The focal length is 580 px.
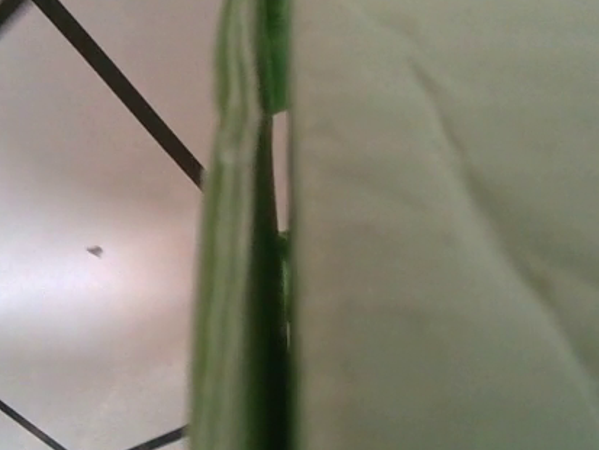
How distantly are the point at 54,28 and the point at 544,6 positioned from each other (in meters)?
0.08

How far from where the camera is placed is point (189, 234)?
12.0cm

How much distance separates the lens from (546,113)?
9.2 centimetres

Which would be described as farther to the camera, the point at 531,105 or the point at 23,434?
the point at 23,434

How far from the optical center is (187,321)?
13.3cm

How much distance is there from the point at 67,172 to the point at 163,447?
0.09 meters

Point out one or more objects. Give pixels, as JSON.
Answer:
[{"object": "paper box", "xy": [504, 275]}]

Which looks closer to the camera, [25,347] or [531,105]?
[531,105]

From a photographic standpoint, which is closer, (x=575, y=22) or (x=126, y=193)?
(x=575, y=22)

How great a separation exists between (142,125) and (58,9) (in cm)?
2.4

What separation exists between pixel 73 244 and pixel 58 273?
0.034 ft

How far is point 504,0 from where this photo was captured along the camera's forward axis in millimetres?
89

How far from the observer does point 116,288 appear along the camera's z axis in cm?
13.1

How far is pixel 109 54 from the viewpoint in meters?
0.10

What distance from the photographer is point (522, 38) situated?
0.09 meters

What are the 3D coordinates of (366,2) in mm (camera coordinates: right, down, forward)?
(10, -34, 90)

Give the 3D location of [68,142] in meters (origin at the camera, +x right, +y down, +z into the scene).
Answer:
(-0.045, -0.016, 0.111)

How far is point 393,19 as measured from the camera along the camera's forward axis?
90 mm
